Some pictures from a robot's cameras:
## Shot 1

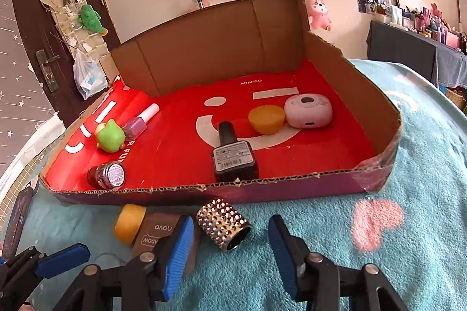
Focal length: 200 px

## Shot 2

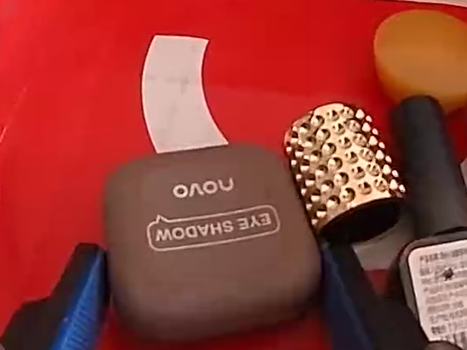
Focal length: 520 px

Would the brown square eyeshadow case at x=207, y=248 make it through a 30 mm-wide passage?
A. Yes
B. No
B
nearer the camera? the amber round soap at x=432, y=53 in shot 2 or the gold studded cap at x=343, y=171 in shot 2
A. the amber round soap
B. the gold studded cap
B
